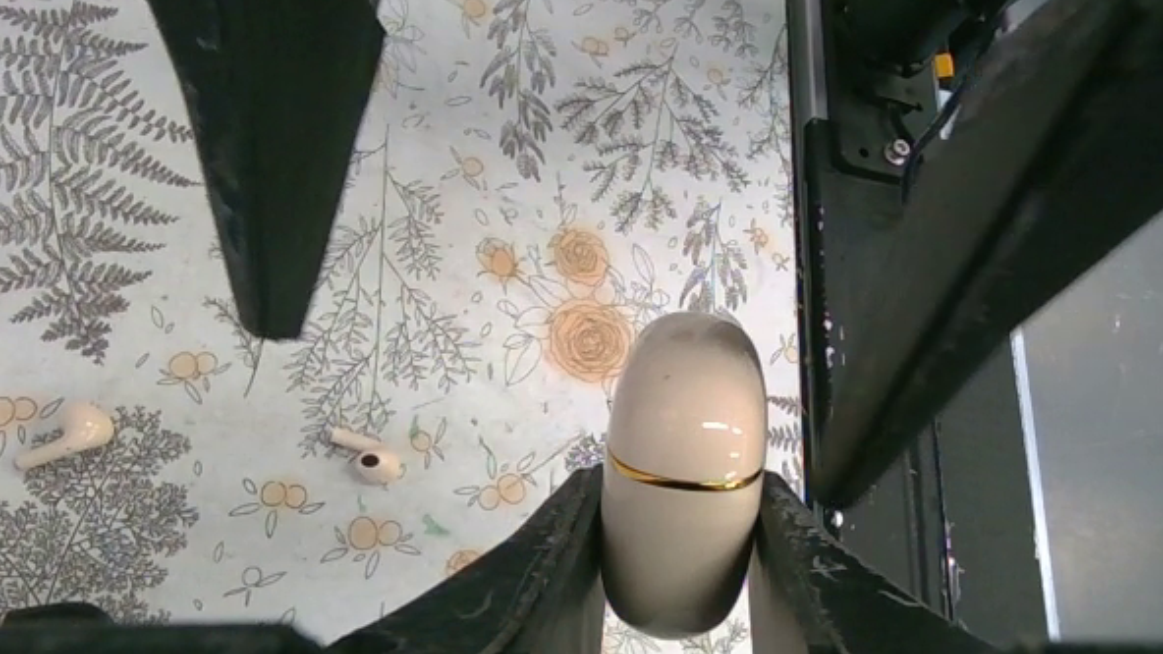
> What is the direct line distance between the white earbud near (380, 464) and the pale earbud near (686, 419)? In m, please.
0.248 m.
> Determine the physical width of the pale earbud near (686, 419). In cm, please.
2.2 cm.
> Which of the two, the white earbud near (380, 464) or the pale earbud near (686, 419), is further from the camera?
The white earbud.
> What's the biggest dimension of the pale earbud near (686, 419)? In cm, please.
4.6 cm.
